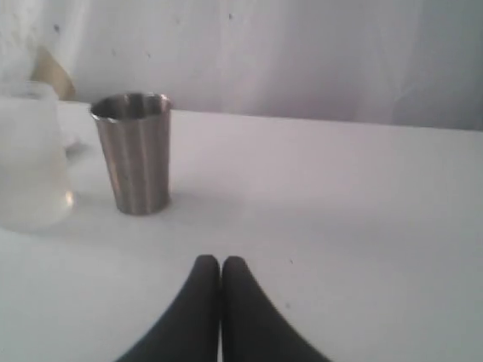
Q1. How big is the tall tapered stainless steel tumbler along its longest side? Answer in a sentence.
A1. Lengthwise, the tall tapered stainless steel tumbler comes in at around 13.4 cm.

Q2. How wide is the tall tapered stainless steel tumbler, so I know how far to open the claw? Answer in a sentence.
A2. To grasp the tall tapered stainless steel tumbler, the gripper must open about 6.6 cm.

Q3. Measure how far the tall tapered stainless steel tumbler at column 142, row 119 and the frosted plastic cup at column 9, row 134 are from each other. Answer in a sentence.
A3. The straight-line distance between the tall tapered stainless steel tumbler at column 142, row 119 and the frosted plastic cup at column 9, row 134 is 11.9 cm.

